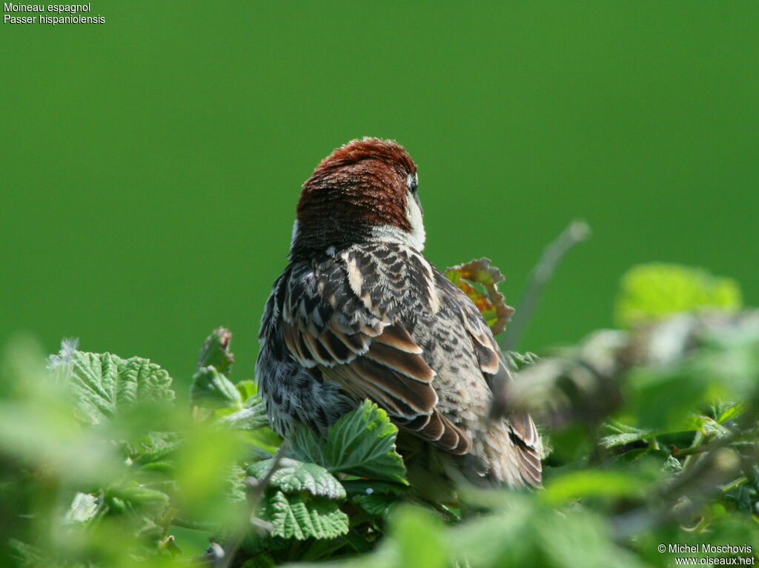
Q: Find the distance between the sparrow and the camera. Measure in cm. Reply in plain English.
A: The sparrow sits 34.3 centimeters from the camera.
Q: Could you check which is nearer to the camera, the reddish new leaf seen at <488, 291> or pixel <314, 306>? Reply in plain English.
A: In the comparison between the reddish new leaf seen at <488, 291> and pixel <314, 306>, the closer to the camera is the reddish new leaf seen at <488, 291>.
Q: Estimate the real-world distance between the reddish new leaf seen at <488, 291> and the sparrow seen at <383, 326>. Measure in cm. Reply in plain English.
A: The reddish new leaf seen at <488, 291> and the sparrow seen at <383, 326> are 4.4 centimeters apart.
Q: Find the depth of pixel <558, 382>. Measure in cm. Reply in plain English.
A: The depth of pixel <558, 382> is 16.5 centimeters.
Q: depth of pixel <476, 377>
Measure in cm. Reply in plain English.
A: From the lens, pixel <476, 377> is about 33.0 centimeters away.
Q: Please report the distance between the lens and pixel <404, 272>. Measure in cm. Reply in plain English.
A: The distance from the camera to pixel <404, 272> is 36.2 centimeters.
